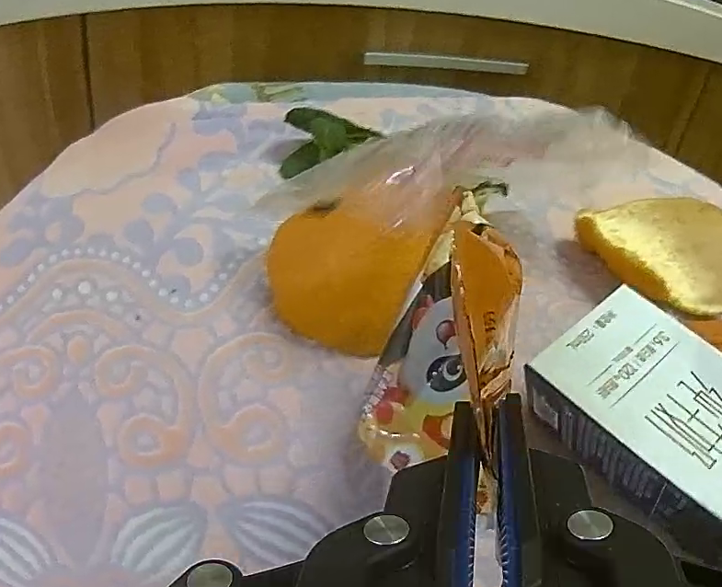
Query: i need the depth for point 253,402
A rough figure will do.
Result: 21 centimetres
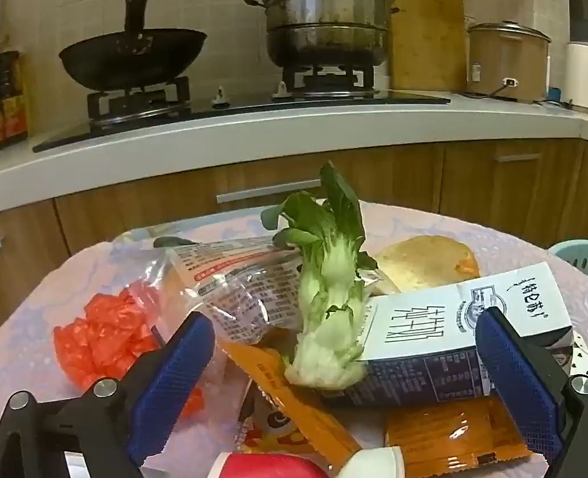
Query: i need the depth for point 118,131
A rough figure will do.
Result: 43 centimetres
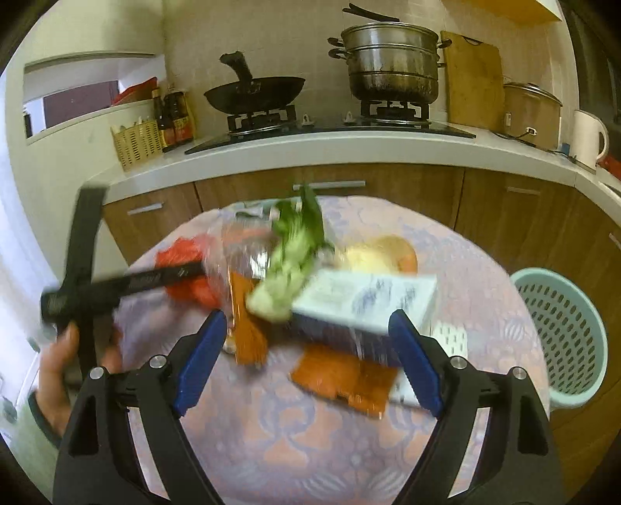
Query: i need the depth for point 321,190
A rough figure will do.
Result: 46 centimetres
